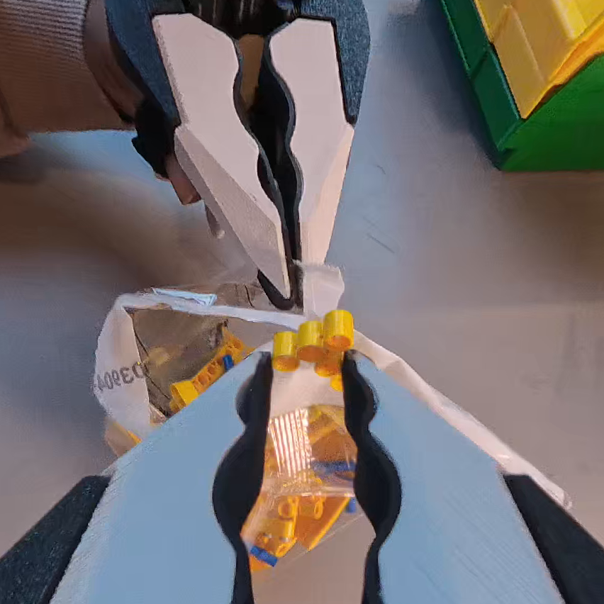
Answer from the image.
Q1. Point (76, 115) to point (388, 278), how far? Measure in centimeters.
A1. 18.6

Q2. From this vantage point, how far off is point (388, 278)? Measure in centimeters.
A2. 35.9

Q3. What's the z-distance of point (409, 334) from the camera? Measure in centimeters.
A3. 34.2

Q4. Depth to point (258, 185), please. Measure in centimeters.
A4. 19.4

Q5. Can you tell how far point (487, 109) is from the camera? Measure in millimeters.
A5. 404

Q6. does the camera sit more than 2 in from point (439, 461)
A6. yep

